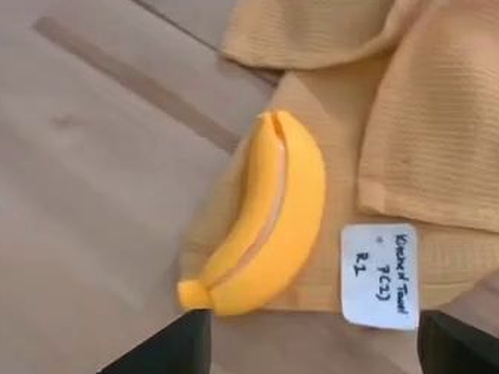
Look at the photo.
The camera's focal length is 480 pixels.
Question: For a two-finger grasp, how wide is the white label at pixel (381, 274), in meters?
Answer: 0.035 m

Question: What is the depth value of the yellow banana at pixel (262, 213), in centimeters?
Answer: 20.0 cm

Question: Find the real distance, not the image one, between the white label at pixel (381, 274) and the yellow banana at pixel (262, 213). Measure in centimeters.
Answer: 6.4 cm

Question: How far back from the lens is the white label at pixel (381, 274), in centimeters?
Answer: 22.1 cm

